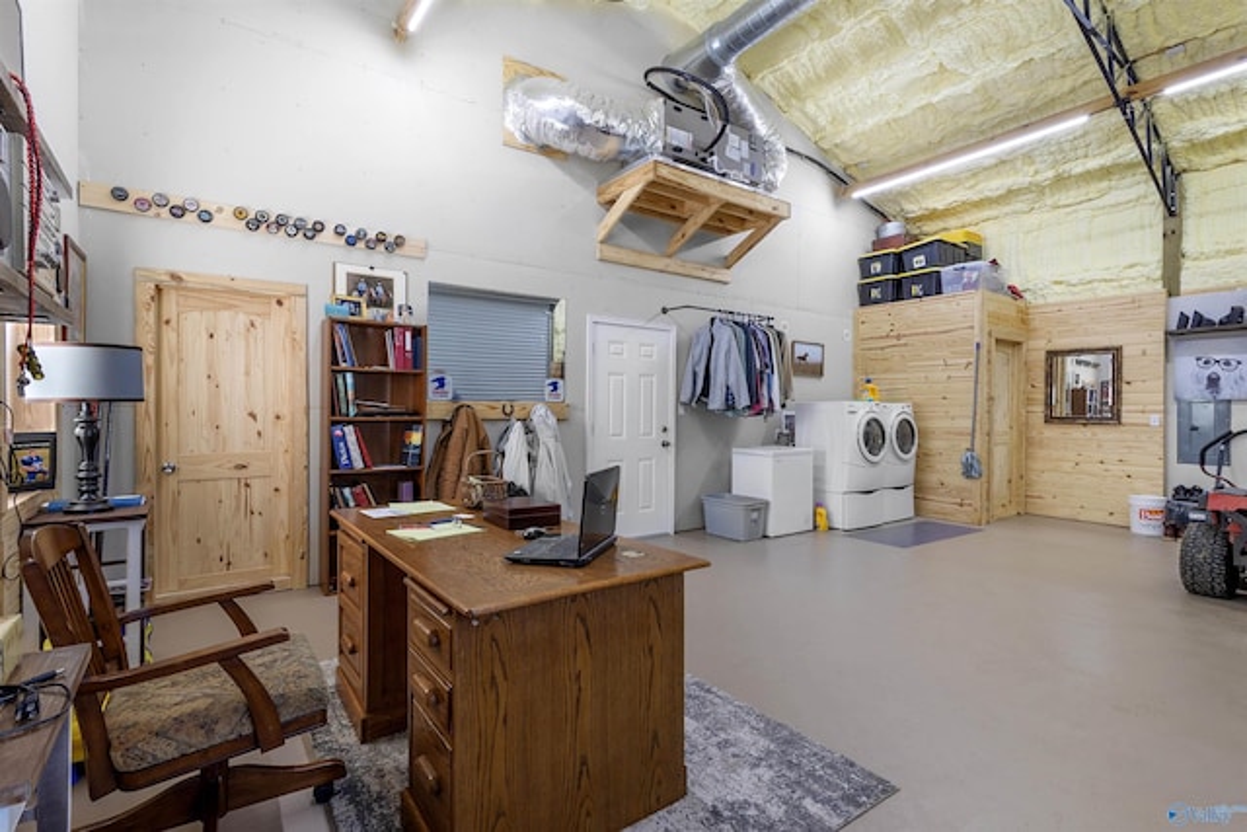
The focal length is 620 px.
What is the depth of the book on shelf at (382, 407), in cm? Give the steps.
Endpoints: (354, 407), (410, 411)
Actual size ≈ 37.9 cm
Size in pixels = √((410 − 354)² + (411 − 407)²) = 56 px
Depth = focal length × actual size ÷ size in pixels = 620 × 37.9 ÷ 56 = 419.6 cm
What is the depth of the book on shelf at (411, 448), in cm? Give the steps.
Endpoints: (414, 424), (411, 467)
Actual size ≈ 29.0 cm
Size in pixels = √((414 − 411)² + (467 − 424)²) = 43 px
Depth = focal length × actual size ÷ size in pixels = 620 × 29.0 ÷ 43 = 418.1 cm
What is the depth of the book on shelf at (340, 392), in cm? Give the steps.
Endpoints: (338, 372), (341, 416)
Actual size ≈ 28.0 cm
Size in pixels = √((341 − 338)² + (416 − 372)²) = 44 px
Depth = focal length × actual size ÷ size in pixels = 620 × 28.0 ÷ 44 = 394.5 cm
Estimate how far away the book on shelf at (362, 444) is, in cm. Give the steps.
Endpoints: (352, 424), (368, 467)
Actual size ≈ 30.3 cm
Size in pixels = √((368 − 352)² + (467 − 424)²) = 46 px
Depth = focal length × actual size ÷ size in pixels = 620 × 30.3 ÷ 46 = 408.4 cm
